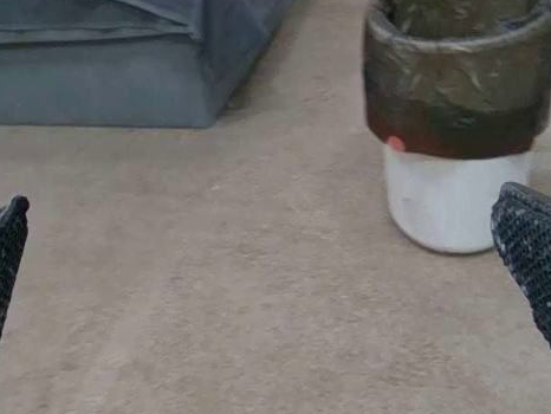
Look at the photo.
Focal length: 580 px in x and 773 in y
**the depth at the point at (136, 149)? In mm, please. Roughly is fine. Don't use digits.**
One thousand two hundred two millimetres

**Can you tell if the point at (67, 0) is closer to the camera than the point at (291, 11)? Yes or no?**
Yes

**What's the distance from my viewpoint to the point at (212, 290)? In mm, please. Roughly is fine. Don't use digits.**
Eight hundred sixty-one millimetres

**From where the camera stands, is the point at (221, 207) or the point at (413, 409) closer?**
The point at (413, 409)

**Let me know the depth of the point at (21, 63). In mm, please. Roughly is fine. Don't use digits.**
One thousand two hundred ninety-eight millimetres

**What's the spatial distance between the point at (21, 63) and the point at (136, 149)? In mm, please. Roughly is fine. Don't use digits.**
Three hundred fifty-nine millimetres

